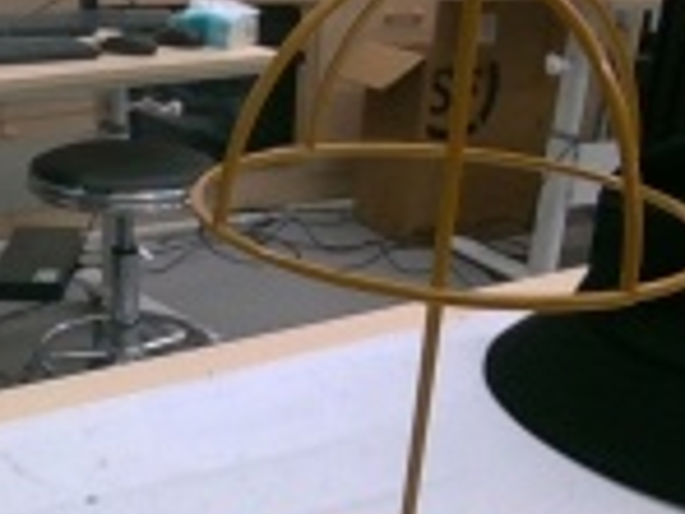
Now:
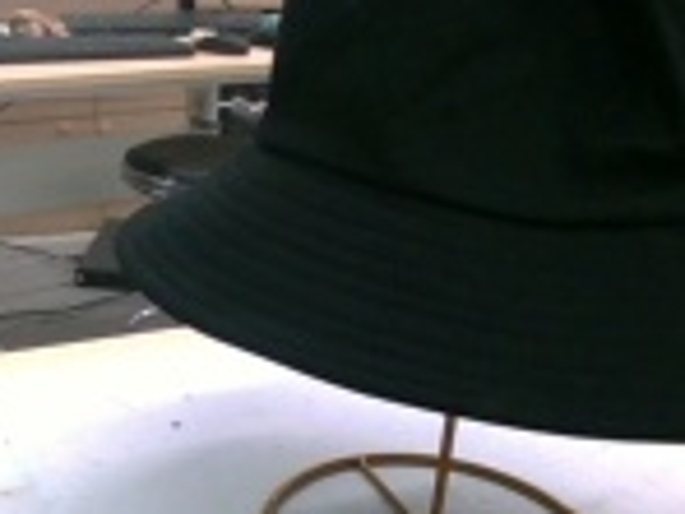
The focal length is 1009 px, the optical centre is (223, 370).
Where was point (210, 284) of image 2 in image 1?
moved
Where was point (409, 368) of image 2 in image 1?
moved
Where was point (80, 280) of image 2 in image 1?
out of view
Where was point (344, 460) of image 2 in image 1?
out of view
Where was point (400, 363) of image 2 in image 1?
moved
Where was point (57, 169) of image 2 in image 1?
out of view
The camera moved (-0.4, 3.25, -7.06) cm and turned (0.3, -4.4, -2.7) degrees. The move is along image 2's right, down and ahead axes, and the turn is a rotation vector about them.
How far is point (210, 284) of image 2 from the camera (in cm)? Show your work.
Match in image 1: it moved, so can't triangulate
Estimated depth ≈ 31.8 cm
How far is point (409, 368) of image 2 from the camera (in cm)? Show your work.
Match in image 1: it moved, so can't triangulate
Estimated depth ≈ 28.1 cm
